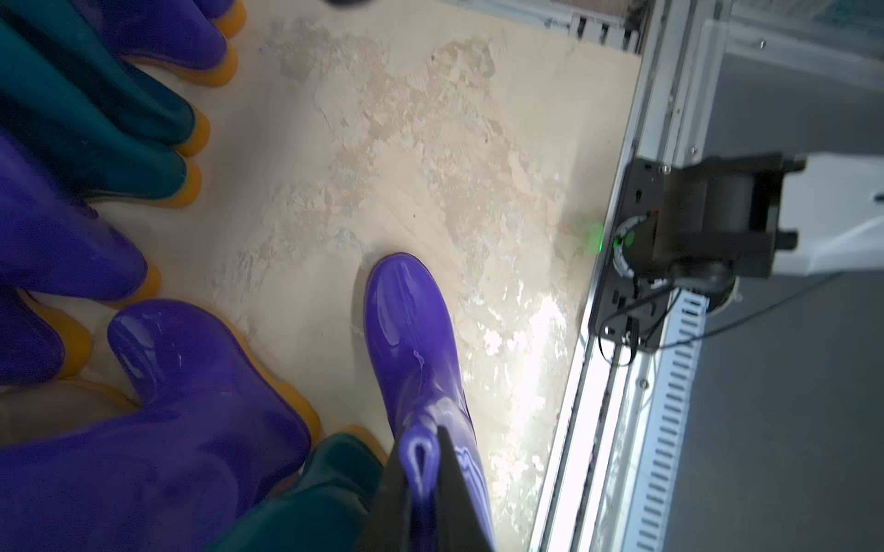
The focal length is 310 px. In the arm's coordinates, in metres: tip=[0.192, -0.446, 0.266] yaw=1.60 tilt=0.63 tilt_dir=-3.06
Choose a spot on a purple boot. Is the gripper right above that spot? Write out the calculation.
Purple boot: at (410, 332)
Going straight down, the gripper lands at: (436, 354)
Offset right in the picture ≈ -0.023 m
Offset up in the picture ≈ 0.025 m
Picture right, in the arm's axes = (cos(yaw), sin(yaw)) = (cos(1.60), sin(1.60)) = (-0.029, 1.000)
Picture up, in the arm's axes = (-sin(yaw), cos(yaw)) = (-1.000, -0.029)
Move = offset right × picture right + offset up × picture up = -0.023 × (-0.029, 1.000) + 0.025 × (-1.000, -0.029) = (-0.024, -0.024) m
New position = tip + move = (0.192, -0.446) + (-0.024, -0.024) = (0.168, -0.470) m
Distance to move = √((-0.024)² + (-0.024)²) = 0.034 m
Lined up (within 0.02 m)? 0.034 ≥ 0.02, so no
